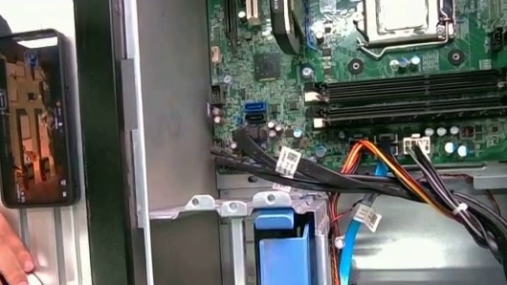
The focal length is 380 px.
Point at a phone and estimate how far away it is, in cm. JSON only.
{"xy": [35, 120], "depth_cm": 35.6}
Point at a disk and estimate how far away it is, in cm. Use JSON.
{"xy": [285, 260], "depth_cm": 17.1}
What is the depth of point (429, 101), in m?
0.28
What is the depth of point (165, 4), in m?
0.25
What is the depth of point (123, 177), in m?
0.17
